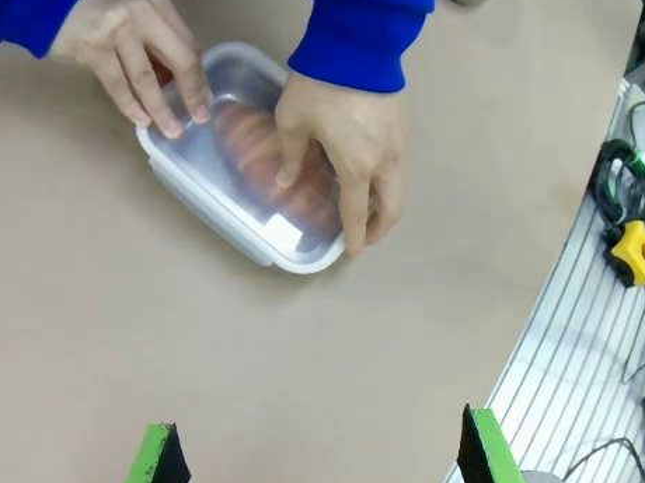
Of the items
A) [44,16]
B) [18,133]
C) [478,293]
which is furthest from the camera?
[478,293]

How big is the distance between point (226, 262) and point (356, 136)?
0.155 m

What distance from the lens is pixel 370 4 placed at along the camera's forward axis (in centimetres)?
32.1

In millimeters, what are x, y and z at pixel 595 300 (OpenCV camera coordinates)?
(409, 79, 681)

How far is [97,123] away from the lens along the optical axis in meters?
0.420

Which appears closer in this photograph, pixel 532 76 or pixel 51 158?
pixel 51 158

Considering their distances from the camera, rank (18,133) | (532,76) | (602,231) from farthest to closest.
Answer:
(602,231)
(532,76)
(18,133)

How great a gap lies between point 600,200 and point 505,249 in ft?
1.135

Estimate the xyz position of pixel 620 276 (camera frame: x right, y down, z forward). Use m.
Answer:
(0.472, 0.045, 0.709)

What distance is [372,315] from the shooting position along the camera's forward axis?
44.9cm

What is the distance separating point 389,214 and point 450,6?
1.175 feet

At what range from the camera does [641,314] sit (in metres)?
0.703

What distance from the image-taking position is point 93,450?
1.145ft

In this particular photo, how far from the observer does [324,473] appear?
39.8cm

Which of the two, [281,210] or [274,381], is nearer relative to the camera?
[274,381]

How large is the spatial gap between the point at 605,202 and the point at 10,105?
32.17 inches

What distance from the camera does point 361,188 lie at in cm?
38.1

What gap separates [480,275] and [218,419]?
0.955 ft

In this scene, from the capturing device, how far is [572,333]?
65.2 cm

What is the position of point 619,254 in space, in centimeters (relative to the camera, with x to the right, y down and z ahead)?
(45.7, 0.9, 69.2)

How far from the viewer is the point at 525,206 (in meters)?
0.539

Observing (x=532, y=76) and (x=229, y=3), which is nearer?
(x=229, y=3)

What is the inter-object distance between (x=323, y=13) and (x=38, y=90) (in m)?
0.274
